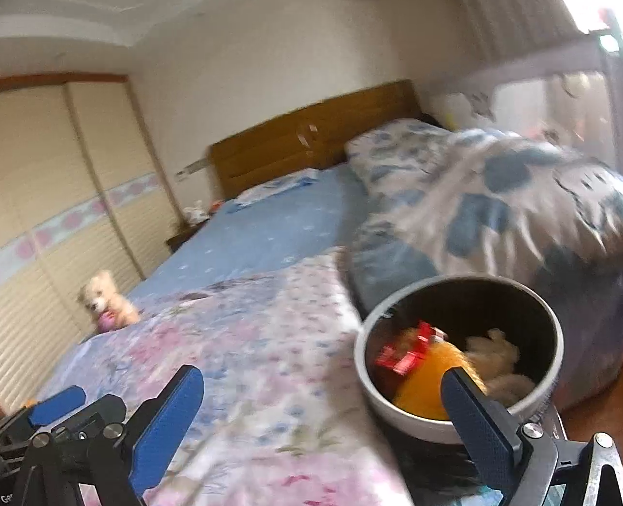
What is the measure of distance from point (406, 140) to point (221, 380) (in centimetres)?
170.1

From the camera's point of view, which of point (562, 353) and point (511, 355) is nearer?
point (562, 353)

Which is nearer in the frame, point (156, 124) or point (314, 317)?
point (314, 317)

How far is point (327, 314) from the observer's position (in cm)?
38.7

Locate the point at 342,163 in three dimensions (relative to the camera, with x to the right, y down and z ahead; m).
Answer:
(0.240, -0.719, 2.300)

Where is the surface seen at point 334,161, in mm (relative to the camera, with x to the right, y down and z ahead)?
(184, -741, 2324)

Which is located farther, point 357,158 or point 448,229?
point 357,158

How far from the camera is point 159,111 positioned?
7.758 ft

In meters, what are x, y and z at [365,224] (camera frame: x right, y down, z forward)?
(0.107, -0.056, 0.580)

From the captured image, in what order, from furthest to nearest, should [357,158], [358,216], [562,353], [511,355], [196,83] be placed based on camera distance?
1. [196,83]
2. [357,158]
3. [358,216]
4. [511,355]
5. [562,353]

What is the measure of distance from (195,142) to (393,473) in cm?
281.2

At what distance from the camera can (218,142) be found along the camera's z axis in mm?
2428

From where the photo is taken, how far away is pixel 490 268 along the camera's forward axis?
0.348 metres

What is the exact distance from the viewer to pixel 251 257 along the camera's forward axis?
1017 mm

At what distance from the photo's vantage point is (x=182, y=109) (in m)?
2.349

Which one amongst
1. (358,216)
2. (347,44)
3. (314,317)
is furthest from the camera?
(347,44)

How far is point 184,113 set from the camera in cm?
236.2

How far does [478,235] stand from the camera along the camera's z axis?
0.374m

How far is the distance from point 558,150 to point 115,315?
47.01 inches

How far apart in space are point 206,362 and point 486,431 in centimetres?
39.0

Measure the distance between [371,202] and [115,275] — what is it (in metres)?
1.892

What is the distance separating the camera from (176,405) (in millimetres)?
88

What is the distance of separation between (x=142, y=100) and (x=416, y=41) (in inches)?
100.07
